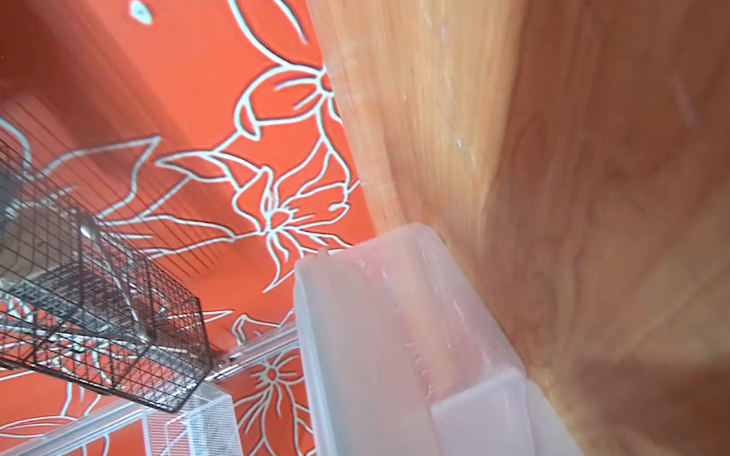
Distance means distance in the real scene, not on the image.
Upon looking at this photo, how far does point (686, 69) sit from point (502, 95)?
45 millimetres

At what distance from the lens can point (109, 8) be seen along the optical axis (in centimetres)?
40.8

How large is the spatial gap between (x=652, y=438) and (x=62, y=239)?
1.625 feet

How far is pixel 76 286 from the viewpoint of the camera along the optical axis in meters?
0.455

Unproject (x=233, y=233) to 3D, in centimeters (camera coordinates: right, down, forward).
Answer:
(-17.7, 0.8, 66.1)

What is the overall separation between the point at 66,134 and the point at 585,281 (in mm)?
523

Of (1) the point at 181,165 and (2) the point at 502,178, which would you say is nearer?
(2) the point at 502,178

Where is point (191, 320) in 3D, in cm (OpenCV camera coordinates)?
(-22.4, 11.7, 63.6)

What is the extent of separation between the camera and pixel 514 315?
12.6cm

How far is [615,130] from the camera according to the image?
5.2 centimetres

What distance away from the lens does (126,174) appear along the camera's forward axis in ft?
1.751

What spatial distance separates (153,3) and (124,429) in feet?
2.561

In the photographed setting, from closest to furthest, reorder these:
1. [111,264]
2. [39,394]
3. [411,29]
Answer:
[411,29] < [111,264] < [39,394]

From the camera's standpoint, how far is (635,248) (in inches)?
2.21

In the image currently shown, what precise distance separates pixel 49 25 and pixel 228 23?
131 millimetres

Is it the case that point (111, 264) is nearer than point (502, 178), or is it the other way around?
point (502, 178)

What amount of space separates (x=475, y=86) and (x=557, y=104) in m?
0.032

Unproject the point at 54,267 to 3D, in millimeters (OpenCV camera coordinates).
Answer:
(-260, 33, 432)

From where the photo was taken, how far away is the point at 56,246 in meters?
0.441

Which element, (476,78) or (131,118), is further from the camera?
(131,118)

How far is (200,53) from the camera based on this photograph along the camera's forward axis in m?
0.455

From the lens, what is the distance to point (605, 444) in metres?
0.090

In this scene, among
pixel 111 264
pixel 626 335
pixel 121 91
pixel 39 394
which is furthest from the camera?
pixel 39 394
